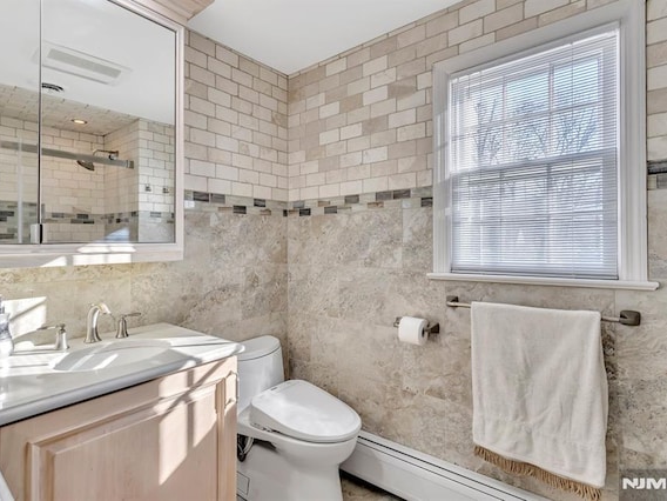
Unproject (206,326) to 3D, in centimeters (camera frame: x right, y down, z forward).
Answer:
(-71, 42, 208)

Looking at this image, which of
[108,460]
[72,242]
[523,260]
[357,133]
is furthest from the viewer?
[357,133]

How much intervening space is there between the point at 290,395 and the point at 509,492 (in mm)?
1092

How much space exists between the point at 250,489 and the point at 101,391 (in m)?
1.15

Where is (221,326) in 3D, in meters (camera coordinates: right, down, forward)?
(-0.65, 0.44, 2.15)

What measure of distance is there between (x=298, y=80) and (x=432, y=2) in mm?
974

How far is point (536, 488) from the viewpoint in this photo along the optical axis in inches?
66.3

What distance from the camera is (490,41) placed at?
1796mm

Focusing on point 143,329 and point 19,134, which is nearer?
point 19,134

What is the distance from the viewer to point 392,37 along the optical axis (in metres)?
2.09

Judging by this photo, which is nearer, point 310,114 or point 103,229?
point 103,229

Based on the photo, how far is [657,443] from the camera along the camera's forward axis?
144 cm

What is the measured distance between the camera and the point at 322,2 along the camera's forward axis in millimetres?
1837

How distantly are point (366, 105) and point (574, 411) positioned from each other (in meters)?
1.77

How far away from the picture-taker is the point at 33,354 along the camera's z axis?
1382 millimetres

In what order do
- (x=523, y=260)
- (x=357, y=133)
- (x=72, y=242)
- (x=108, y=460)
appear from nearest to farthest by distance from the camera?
(x=108, y=460) < (x=72, y=242) < (x=523, y=260) < (x=357, y=133)

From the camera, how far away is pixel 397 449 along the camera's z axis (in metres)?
2.04

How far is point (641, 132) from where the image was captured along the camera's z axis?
4.76 ft

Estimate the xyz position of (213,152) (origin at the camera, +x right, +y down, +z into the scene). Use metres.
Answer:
(-0.68, -0.55, 2.12)

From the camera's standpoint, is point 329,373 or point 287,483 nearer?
point 287,483

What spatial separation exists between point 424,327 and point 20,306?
1.76 m

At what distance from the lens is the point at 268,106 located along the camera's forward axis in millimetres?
2449

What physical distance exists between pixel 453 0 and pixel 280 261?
1707 mm
